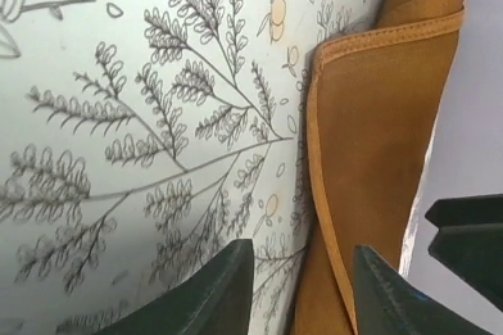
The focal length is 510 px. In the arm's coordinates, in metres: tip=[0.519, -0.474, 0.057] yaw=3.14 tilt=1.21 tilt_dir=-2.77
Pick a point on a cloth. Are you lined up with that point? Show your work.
Cloth: pixel (376, 85)
Spot straight below the gripper: (220, 232)
Offset right in the picture ≈ 0.096 m
Offset up in the picture ≈ 0.021 m
Picture right, in the arm's axes = (cos(yaw), sin(yaw)) = (cos(3.14), sin(3.14)) = (-1.000, 0.002)
Picture up, in the arm's axes = (-sin(yaw), cos(yaw)) = (-0.002, -1.000)
Move = offset right × picture right + offset up × picture up = 0.096 × (-1.000, 0.002) + 0.021 × (-0.002, -1.000) = (-0.096, -0.021) m
Target = tip + move = (0.519, -0.474) + (-0.096, -0.021) = (0.423, -0.495) m
Length of the move = √((-0.096)² + (-0.021)²) = 0.098 m
Lined up (within 0.02 m)? 0.098 ≥ 0.02, so no
